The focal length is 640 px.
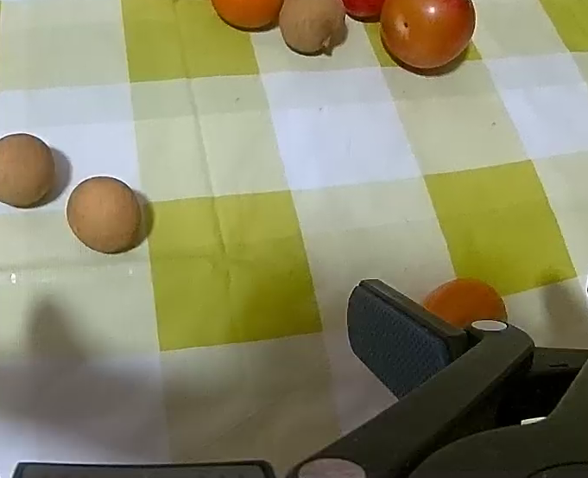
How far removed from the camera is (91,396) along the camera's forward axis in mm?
194

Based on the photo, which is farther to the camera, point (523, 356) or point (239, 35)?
point (239, 35)

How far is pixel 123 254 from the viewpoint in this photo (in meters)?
0.217

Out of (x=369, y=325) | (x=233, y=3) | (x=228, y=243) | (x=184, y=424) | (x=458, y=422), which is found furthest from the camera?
(x=233, y=3)

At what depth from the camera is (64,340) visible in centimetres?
20.0

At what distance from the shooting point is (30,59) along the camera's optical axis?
0.808ft

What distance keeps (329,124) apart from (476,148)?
0.066 metres

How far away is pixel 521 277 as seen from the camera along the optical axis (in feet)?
0.804

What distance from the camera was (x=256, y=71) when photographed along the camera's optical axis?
0.873ft

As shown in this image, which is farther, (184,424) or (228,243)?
(228,243)

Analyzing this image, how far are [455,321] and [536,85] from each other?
14.5 centimetres

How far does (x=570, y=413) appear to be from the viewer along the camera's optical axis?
2.96 inches

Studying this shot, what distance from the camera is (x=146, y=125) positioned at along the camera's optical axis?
243 millimetres

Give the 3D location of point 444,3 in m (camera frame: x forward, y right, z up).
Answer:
(0.255, 0.067, 0.095)

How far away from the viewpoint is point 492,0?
1.032 ft

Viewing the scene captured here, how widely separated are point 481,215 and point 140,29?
6.48 inches

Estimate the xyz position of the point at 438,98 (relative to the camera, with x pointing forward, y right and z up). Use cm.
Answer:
(27.8, 6.5, 6.0)

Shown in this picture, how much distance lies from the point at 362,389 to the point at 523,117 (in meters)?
0.149

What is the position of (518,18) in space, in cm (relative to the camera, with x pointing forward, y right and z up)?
(31.2, 12.2, 10.8)

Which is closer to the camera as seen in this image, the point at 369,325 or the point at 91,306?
the point at 369,325

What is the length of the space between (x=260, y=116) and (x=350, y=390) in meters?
0.113

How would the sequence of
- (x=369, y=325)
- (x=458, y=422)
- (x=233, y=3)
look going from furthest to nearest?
(x=233, y=3), (x=369, y=325), (x=458, y=422)
